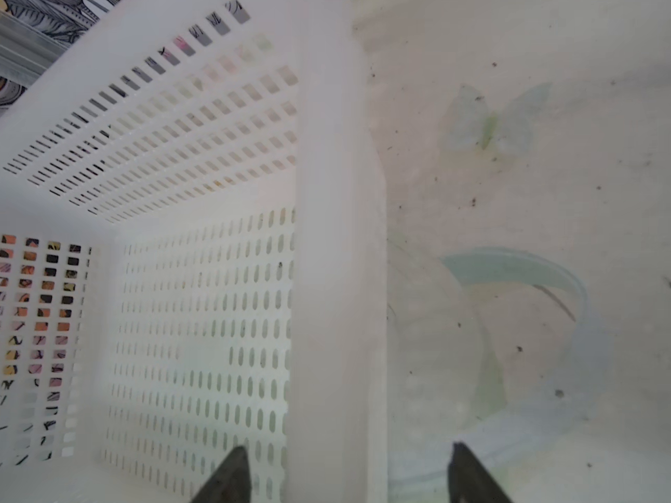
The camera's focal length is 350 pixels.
Tell me how far into the scene the spot at (662, 412) sits, measured from the camera. [millimeters] About 109 millimeters
Report the depth difference of the spot at (89, 154) with respect to the spot at (546, 112). [millimeters] About 71 millimeters
Give the depth of the spot at (202, 255) relative to the camera. [millimeters] About 243 millimeters
From where the camera stands, is the spot at (614, 474) or the spot at (477, 436) closer? The spot at (614, 474)
